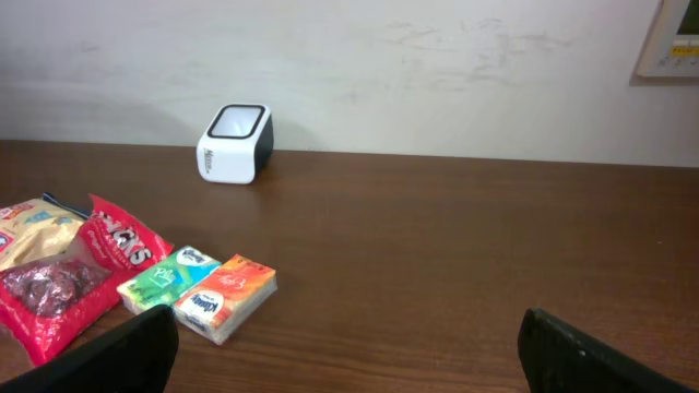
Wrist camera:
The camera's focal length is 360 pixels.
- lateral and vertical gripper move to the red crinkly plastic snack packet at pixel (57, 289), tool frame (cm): left 23.7, down 11.8
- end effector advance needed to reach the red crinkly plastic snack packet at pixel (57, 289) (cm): 15.5
